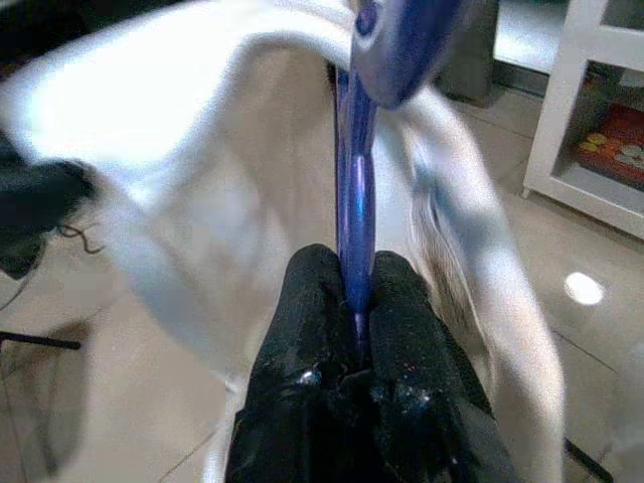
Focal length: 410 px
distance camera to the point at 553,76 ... 81.4 cm
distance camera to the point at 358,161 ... 7.4 cm
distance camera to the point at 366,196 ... 7.5 cm
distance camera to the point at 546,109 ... 86.2 cm
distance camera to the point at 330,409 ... 5.8 cm
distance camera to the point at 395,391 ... 5.9 cm
